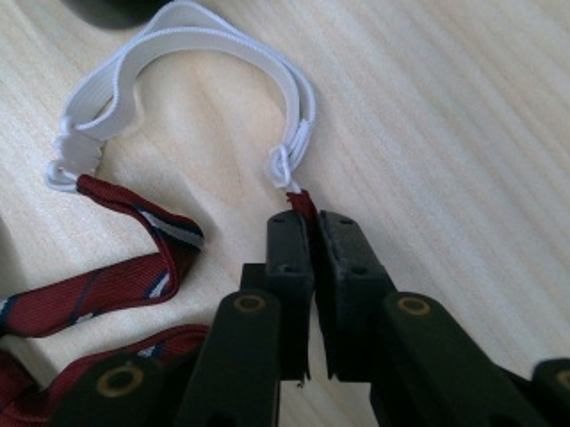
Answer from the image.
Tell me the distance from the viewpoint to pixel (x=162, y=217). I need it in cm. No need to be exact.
Depth: 11 centimeters.

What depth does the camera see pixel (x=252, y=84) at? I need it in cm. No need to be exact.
Around 12 centimeters.

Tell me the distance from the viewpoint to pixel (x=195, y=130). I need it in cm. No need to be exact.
The camera is 11 centimeters from pixel (x=195, y=130).

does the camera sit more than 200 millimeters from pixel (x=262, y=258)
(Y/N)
N

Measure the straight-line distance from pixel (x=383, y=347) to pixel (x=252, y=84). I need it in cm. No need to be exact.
I'd say 8 centimeters.

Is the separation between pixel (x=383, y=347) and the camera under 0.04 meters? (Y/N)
N

